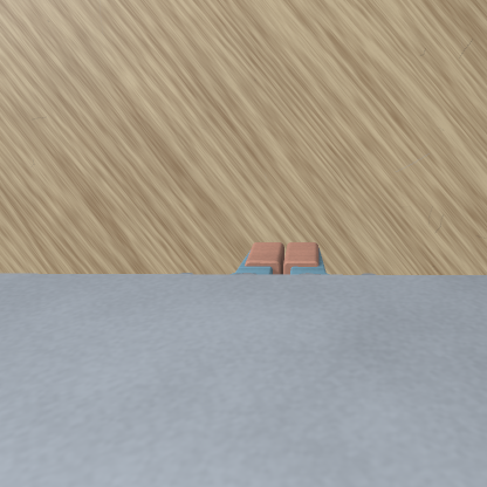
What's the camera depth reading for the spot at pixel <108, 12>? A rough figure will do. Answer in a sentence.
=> That's 8 inches.
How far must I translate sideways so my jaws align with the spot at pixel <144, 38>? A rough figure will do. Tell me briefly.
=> Best guess: 3 inches to the left.
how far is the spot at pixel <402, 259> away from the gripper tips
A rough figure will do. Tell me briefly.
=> Close to 3 inches.
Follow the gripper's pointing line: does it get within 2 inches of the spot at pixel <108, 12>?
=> No
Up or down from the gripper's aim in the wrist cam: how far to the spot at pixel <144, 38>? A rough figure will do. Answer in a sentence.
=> Moving 3 inches up aligns it.
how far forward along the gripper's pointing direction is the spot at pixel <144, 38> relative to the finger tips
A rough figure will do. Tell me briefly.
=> About 3 inches.
